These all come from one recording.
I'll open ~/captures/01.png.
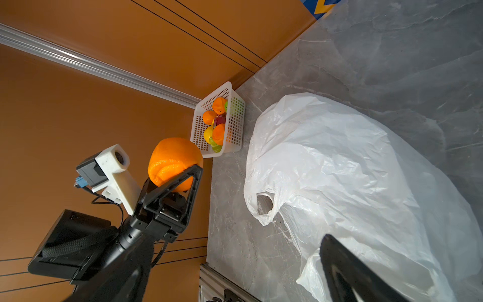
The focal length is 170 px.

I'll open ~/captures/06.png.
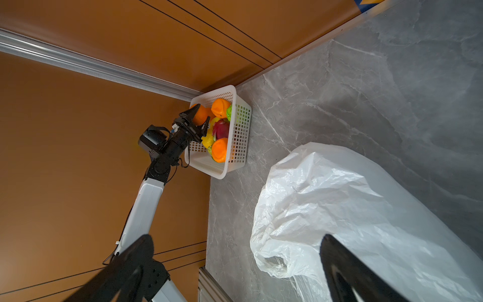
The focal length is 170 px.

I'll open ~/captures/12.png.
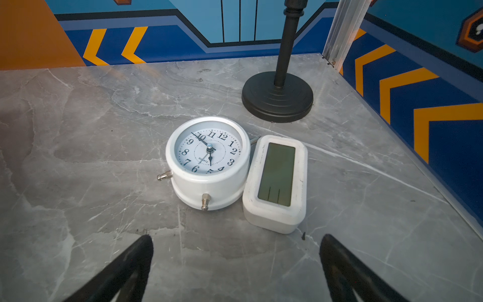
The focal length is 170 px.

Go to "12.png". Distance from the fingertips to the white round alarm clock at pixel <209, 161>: 8 centimeters.
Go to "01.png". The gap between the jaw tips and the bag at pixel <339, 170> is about 20 centimeters.
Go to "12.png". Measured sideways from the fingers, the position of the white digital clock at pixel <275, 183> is 4 centimeters to the right.
